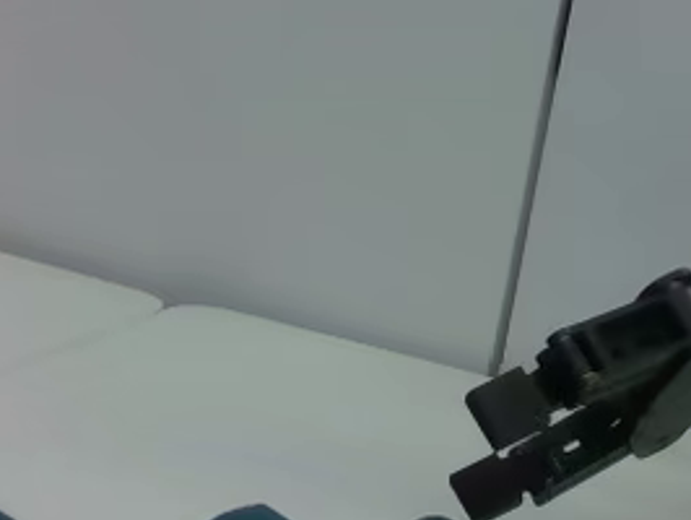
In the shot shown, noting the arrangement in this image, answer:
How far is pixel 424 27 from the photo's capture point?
2.771ft

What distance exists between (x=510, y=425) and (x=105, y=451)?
192mm

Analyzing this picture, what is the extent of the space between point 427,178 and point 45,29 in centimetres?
24.4

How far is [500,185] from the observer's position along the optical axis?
2.774ft

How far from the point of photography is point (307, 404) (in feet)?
2.483

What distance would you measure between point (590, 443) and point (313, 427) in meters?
0.191

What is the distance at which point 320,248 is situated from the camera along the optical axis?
0.886 metres

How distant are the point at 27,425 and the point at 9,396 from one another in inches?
1.32

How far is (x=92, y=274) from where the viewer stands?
93.8 cm

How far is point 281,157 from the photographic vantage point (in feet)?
2.902

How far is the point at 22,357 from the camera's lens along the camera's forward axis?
0.750 m

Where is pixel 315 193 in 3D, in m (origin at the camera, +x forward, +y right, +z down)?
(0.882, -0.017, -0.037)

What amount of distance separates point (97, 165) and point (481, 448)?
31.6 centimetres

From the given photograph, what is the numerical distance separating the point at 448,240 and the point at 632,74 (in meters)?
0.132

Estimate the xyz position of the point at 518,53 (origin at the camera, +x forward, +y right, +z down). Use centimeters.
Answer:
(83.0, 9.0, -10.8)

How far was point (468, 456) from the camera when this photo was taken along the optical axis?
2.359 ft

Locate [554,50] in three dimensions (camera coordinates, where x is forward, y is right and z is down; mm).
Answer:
(825, 108, -108)

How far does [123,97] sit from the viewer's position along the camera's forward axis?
0.911 m
